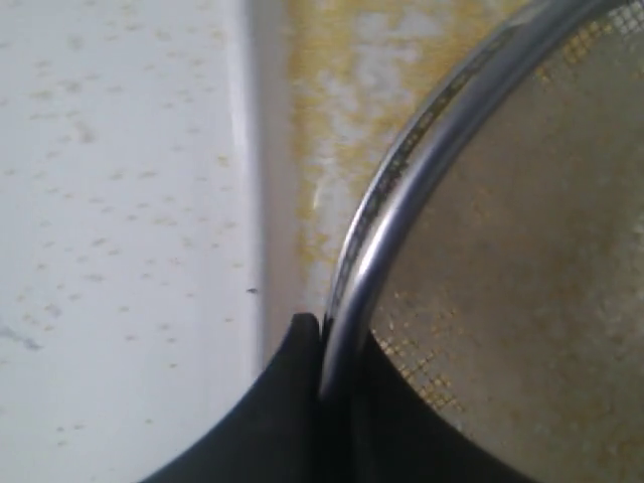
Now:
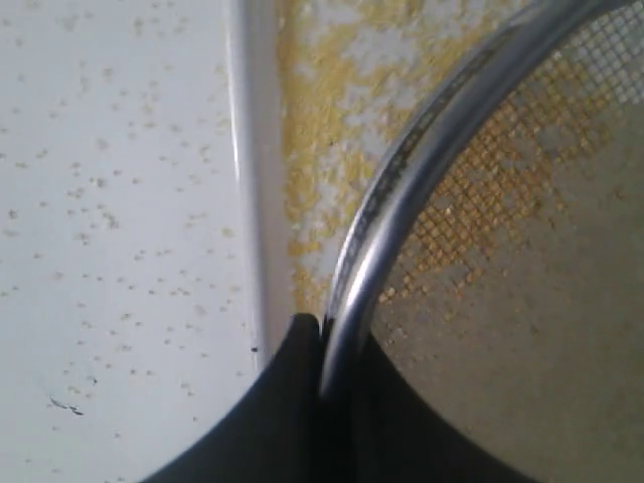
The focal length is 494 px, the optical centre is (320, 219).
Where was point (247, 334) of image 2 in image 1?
[241, 275]
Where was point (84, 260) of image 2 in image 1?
[56, 169]
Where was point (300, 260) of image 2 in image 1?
[310, 195]
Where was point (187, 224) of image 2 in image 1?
[184, 141]
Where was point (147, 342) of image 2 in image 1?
[122, 274]
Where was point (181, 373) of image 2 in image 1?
[158, 314]
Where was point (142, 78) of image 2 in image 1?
out of view
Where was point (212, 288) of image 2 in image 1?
[205, 219]
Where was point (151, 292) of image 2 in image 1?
[133, 216]
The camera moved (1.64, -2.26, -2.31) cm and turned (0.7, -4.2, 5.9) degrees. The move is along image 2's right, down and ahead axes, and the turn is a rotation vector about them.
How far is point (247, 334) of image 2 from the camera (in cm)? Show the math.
Same point in image 1: (241, 275)
Lens distortion: small
Without the rotation = (241, 275) rotated by (-0.7, 4.2, -5.9) degrees = (284, 287)
Parallax in y = 287 − 334 = -47 px
Pixels from centre = 287 − 219 = 68 px
Depth = (focal length × move down − pixels from centre × move ahead) ÷ parallax = (494 × (-2.26) − 68 × (-2.31)) ÷ (-47) = (-1116.44 − (-157.08)) ÷ (-47) = -959.36 ÷ (-47) = 20.4 cm
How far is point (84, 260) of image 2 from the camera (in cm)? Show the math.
Same point in image 1: (56, 169)
Lens distortion: small
Without the rotation = (56, 169) rotated by (-0.7, 4.2, -5.9) degrees = (98, 201)
Parallax in y = 201 − 260 = -59 px
Pixels from centre = 201 − 219 = -18 px
Depth = (focal length × move down − pixels from centre × move ahead) ÷ parallax = (494 × (-2.26) − (-18) × (-2.31)) ÷ (-59) = (-1116.44 − 41.58) ÷ (-59) = -1158.02 ÷ (-59) = 19.6 cm
